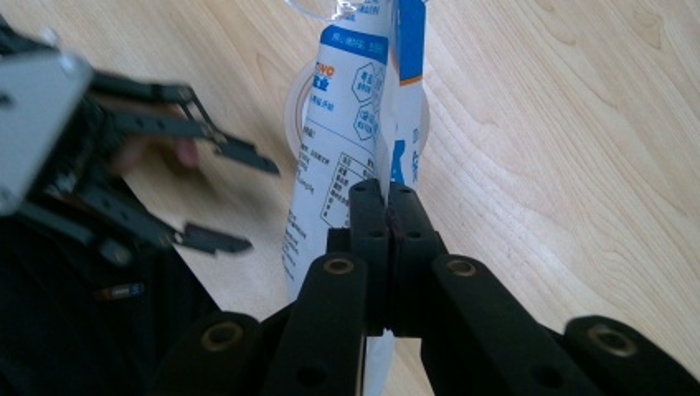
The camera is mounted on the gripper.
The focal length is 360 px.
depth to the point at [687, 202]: 31 centimeters
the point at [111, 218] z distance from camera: 19 centimeters
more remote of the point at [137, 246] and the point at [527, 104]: the point at [527, 104]
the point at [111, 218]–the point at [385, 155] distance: 16 centimeters
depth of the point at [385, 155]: 11 centimeters
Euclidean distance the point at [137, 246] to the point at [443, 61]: 25 centimeters
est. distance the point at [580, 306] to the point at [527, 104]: 18 centimeters
